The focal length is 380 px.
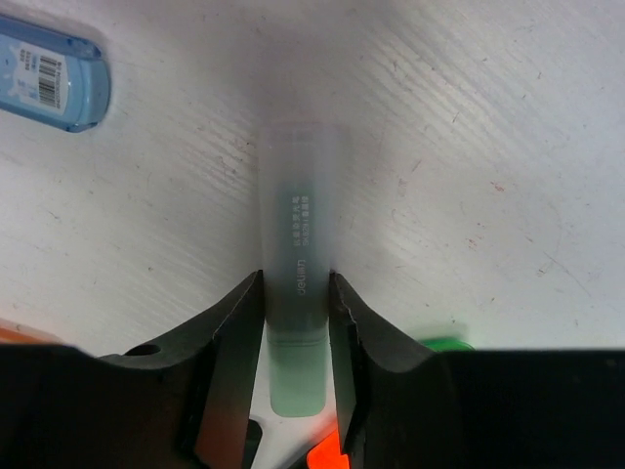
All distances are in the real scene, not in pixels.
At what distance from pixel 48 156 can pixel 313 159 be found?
0.09 metres

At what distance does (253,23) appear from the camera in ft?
0.36

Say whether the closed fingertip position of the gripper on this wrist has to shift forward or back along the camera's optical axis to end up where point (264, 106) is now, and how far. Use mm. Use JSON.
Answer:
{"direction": "back", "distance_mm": 29}

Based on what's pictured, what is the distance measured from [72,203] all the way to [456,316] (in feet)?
0.50

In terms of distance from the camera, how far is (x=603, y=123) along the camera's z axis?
0.12 meters

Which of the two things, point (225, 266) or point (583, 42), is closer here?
point (583, 42)

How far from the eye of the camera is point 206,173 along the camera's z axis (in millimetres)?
131

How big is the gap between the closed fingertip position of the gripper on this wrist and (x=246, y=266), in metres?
0.02

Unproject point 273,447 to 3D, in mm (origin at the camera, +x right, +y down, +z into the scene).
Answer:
(-20, 105, 193)

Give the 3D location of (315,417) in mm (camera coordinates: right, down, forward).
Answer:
(2, 85, 182)

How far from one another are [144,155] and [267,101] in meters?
0.05

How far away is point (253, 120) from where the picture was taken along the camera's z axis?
122 millimetres

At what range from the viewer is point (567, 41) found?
0.358 feet

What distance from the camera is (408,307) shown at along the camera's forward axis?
152 mm

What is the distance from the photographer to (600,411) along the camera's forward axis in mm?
31

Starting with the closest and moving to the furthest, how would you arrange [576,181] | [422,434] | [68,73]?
[422,434] → [68,73] → [576,181]

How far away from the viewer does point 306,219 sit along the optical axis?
129 millimetres

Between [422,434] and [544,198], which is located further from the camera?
[544,198]

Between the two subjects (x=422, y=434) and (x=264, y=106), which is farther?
(x=264, y=106)

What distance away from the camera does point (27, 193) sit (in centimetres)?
13.7

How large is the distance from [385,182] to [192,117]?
6.7 cm

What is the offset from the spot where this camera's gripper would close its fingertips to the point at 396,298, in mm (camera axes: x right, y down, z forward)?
(39, 6, 1)

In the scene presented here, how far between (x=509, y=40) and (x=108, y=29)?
0.12 meters

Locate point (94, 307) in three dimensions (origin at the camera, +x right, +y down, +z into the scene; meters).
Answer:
(-0.091, 0.028, 0.158)

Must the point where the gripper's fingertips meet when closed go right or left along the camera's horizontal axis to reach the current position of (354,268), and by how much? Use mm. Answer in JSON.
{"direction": "right", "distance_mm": 22}

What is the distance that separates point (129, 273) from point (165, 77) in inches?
3.00

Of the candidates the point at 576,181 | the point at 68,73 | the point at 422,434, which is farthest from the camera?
the point at 576,181
